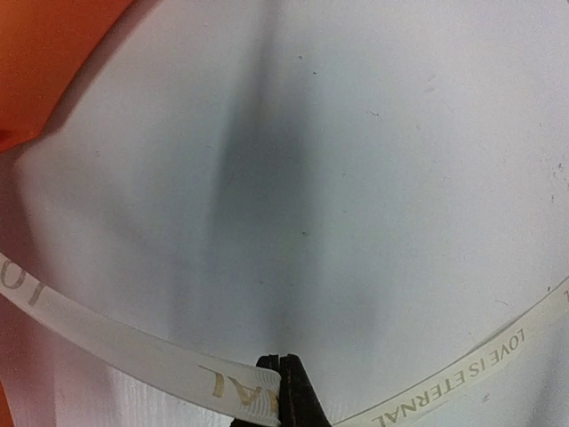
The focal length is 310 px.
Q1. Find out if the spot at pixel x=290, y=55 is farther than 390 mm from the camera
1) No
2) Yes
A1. 1) No

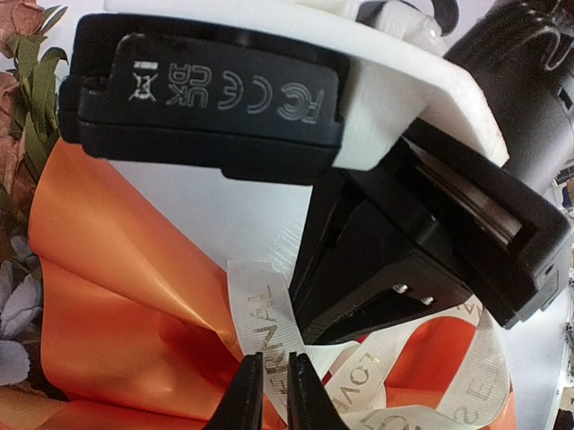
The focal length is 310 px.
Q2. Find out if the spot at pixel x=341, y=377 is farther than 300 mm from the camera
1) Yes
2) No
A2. 2) No

